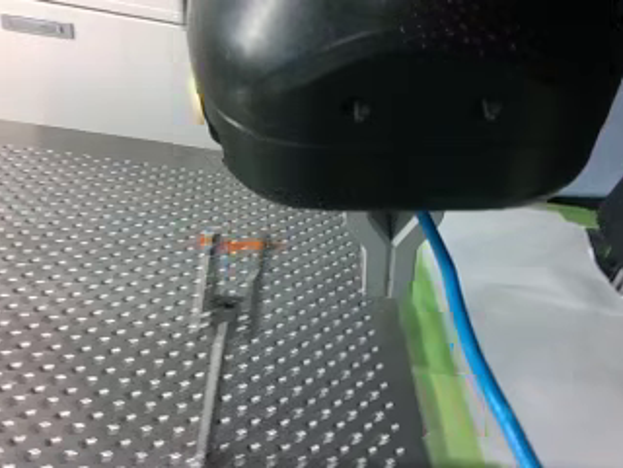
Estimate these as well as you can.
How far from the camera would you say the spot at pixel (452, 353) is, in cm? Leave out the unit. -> 50.1
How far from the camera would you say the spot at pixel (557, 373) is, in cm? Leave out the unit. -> 52.2
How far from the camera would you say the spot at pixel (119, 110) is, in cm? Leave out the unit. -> 117.8
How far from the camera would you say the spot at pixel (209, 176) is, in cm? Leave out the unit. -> 69.0
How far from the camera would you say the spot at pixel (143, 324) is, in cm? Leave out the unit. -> 46.2
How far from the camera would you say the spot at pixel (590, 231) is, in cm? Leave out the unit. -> 80.2
